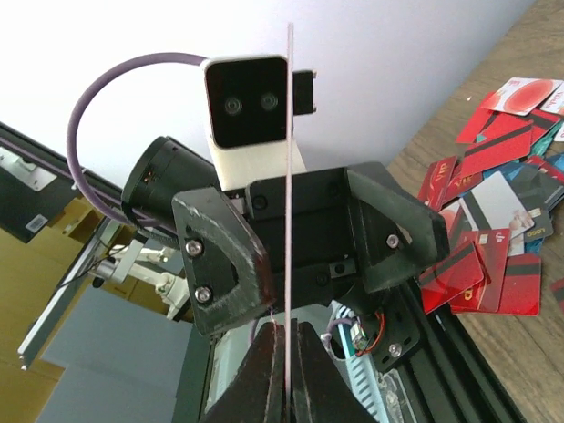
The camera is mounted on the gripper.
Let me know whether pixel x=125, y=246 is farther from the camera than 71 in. no
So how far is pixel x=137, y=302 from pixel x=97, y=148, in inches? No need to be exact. 147 in
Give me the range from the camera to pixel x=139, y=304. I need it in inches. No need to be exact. 154 in
